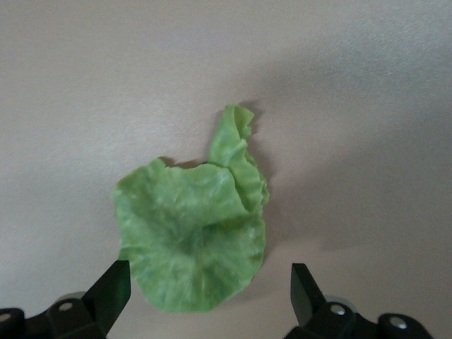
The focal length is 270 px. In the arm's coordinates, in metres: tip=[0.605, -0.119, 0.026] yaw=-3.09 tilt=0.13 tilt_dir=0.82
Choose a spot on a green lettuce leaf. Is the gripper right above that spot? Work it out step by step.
Green lettuce leaf: pixel (193, 240)
Where the gripper would land: (215, 260)
Gap right in the picture ≈ -0.014 m
Gap up in the picture ≈ 0.015 m
Picture right, in the arm's axes = (cos(yaw), sin(yaw)) = (cos(-3.09), sin(-3.09)) = (-0.999, -0.052)
Picture up, in the arm's axes = (-sin(yaw), cos(yaw)) = (0.052, -0.999)
Move = gap right × picture right + gap up × picture up = -0.014 × (-0.999, -0.052) + 0.015 × (0.052, -0.999) = (0.015, -0.014) m
Target = tip + move = (0.605, -0.119) + (0.015, -0.014) = (0.620, -0.133) m
Distance to move = √(0.015² + (-0.014)²) = 0.021 m
Lined up (within 0.02 m)? 0.021 ≥ 0.02, so no
